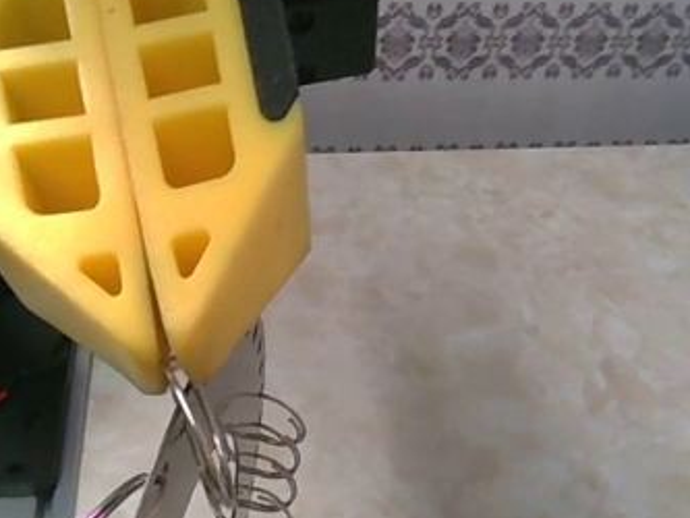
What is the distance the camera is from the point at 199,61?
0.381 ft

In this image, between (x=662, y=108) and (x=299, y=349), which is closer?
(x=299, y=349)

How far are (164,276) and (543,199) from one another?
0.580m

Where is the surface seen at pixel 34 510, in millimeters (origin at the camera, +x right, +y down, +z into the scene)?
(-151, 122, 379)

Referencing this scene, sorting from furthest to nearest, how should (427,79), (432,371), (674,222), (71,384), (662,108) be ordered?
(662,108)
(427,79)
(674,222)
(432,371)
(71,384)

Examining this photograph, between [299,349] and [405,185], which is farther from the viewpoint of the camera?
[405,185]

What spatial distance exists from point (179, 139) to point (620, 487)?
370 mm

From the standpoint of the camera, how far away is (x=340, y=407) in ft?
1.483

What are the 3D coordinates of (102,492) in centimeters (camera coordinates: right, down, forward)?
(-12.0, 11.5, 39.0)

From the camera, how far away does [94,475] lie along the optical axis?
1.305ft

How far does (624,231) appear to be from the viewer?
625mm

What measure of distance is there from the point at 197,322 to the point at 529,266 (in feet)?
1.621

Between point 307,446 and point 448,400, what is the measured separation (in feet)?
0.289

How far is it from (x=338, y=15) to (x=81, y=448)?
31.5 cm

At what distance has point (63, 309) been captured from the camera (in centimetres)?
11.1

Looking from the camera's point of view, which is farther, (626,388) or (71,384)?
(626,388)

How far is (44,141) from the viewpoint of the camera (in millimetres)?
108

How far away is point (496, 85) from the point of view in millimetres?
768

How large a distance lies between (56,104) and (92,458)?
0.329 m

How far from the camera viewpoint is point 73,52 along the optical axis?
0.111m

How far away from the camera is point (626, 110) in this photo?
2.646 ft

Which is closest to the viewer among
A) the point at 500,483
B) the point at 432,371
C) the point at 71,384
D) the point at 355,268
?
the point at 500,483

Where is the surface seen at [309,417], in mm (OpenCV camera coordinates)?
(-20, 87, 443)
